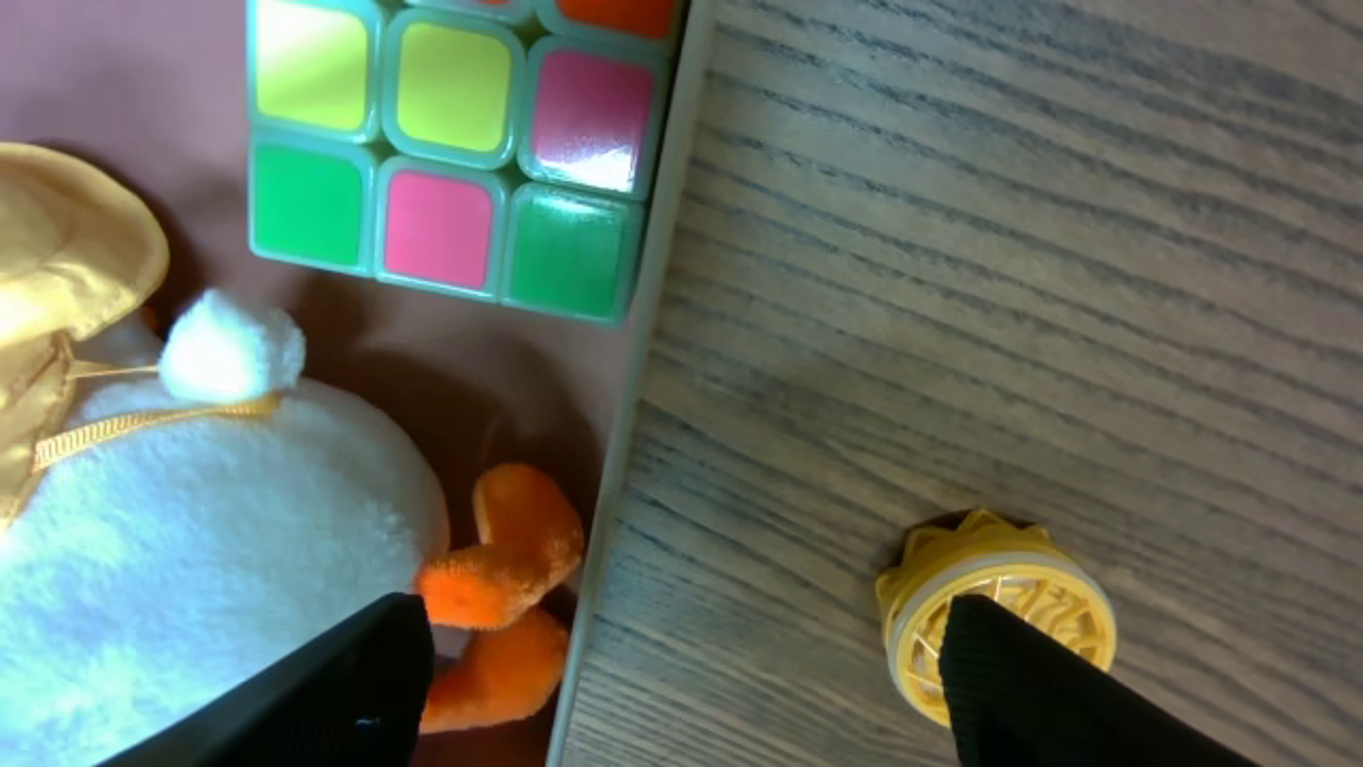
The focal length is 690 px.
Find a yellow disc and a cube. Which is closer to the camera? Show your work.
Yellow disc: at (995, 561), depth ≈ 15.4 cm
Cube: at (309, 173), depth ≈ 10.2 cm
Compare the depths: 10.2 < 15.4
Closer: cube
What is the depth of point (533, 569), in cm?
14.3
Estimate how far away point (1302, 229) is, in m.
0.148
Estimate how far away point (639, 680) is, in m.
0.196
